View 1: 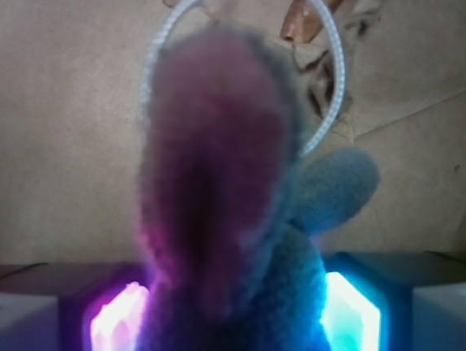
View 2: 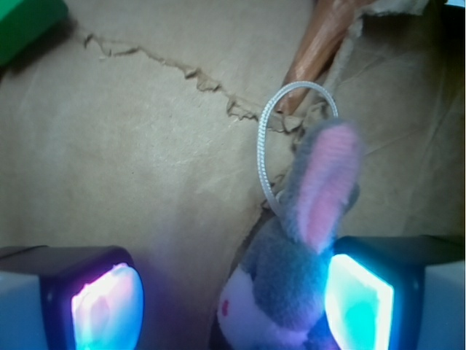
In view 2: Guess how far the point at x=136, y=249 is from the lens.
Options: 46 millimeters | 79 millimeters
79 millimeters
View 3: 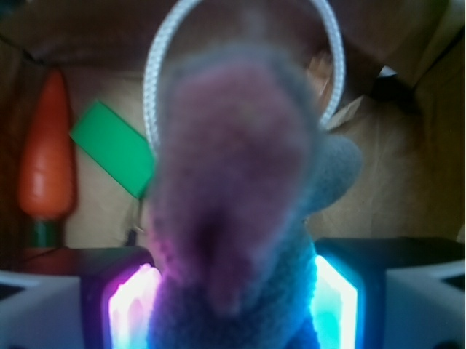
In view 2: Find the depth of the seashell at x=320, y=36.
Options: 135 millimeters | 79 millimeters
79 millimeters
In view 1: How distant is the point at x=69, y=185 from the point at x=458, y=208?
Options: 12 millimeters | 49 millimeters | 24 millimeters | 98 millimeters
98 millimeters
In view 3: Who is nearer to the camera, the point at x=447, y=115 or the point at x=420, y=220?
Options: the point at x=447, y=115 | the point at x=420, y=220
the point at x=447, y=115
